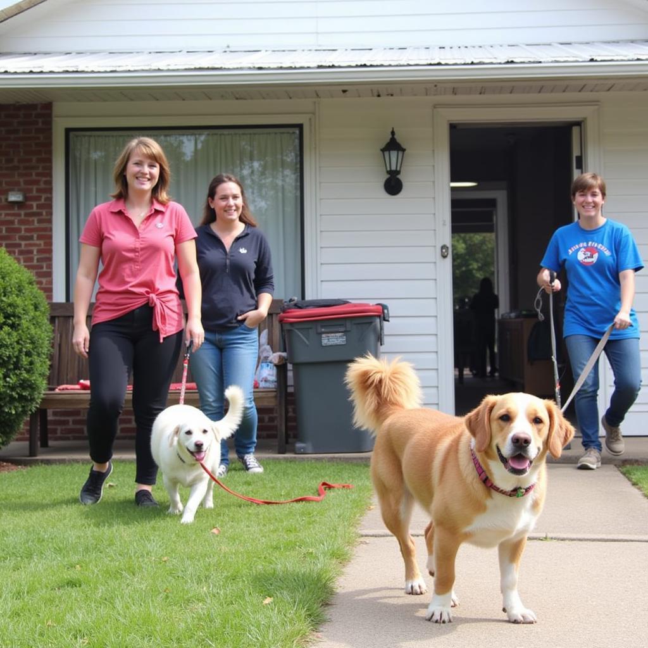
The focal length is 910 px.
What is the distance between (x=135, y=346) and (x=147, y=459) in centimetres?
68

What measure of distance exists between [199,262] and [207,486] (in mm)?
1671

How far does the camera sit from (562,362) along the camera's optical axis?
37.5 feet

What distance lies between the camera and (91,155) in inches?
350

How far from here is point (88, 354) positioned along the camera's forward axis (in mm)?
5219

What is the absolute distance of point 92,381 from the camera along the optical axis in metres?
5.18

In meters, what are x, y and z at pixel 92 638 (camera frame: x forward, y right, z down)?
(3.00, -0.77, 1.04)

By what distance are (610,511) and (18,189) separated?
243 inches

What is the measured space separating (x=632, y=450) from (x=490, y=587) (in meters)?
4.01

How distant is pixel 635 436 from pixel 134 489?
4626mm

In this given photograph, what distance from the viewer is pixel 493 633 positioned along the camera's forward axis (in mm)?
3213

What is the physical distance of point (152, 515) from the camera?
200 inches

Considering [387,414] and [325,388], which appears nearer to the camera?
[387,414]

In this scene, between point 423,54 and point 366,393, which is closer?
point 366,393

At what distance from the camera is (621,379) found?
6.39 m

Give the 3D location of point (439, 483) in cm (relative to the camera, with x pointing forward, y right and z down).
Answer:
(335, 43, 59)

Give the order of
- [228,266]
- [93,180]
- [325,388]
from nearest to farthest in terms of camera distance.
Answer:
[228,266], [325,388], [93,180]

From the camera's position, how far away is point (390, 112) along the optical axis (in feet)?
27.9

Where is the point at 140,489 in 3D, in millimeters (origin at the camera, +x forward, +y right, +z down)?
(5414, -1093, 987)

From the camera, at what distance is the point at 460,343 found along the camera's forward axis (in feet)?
56.6

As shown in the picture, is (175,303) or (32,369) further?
(32,369)

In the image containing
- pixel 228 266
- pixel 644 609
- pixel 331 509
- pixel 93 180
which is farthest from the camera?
pixel 93 180

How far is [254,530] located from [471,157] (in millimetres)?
11994
